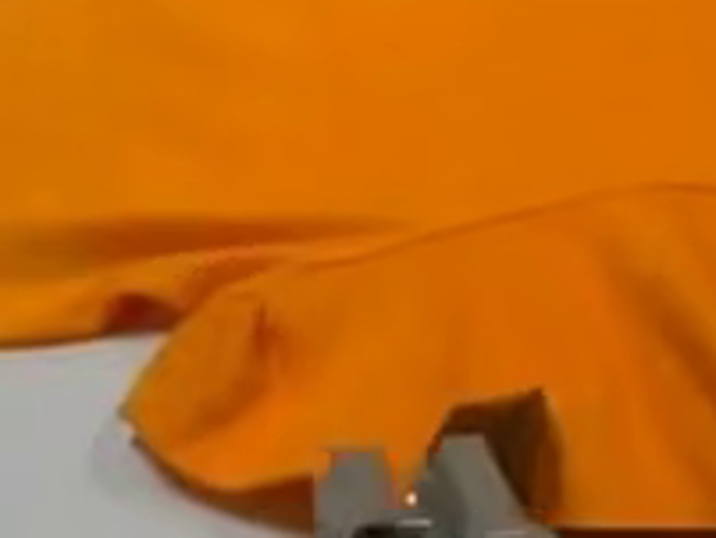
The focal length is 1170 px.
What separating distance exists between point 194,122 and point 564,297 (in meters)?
0.14

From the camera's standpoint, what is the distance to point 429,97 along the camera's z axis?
331mm

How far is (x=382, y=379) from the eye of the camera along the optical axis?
0.782 feet

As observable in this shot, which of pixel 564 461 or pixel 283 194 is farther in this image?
pixel 283 194

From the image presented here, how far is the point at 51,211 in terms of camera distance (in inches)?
12.30

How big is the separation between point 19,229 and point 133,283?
0.04 meters

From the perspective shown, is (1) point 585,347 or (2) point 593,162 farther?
(2) point 593,162

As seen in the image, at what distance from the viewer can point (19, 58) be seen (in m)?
0.39

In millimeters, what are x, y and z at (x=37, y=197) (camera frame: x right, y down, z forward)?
(-77, -19, 321)

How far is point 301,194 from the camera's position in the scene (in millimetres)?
301

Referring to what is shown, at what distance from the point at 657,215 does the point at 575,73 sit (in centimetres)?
8.5

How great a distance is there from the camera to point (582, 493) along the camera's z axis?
0.21 meters

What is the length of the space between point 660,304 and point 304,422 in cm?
7.3

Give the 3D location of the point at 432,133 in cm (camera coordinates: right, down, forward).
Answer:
(2.0, -3.6, 31.6)

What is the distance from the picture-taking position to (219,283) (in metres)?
0.28

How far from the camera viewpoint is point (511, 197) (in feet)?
0.93

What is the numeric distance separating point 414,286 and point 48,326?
0.08 m

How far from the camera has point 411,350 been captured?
0.24 m

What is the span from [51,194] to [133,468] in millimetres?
100

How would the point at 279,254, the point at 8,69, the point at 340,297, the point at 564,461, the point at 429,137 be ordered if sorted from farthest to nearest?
1. the point at 8,69
2. the point at 429,137
3. the point at 279,254
4. the point at 340,297
5. the point at 564,461

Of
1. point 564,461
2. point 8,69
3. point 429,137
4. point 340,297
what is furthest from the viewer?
point 8,69

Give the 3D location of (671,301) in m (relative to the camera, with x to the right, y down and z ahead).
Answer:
(0.063, 0.007, 0.232)
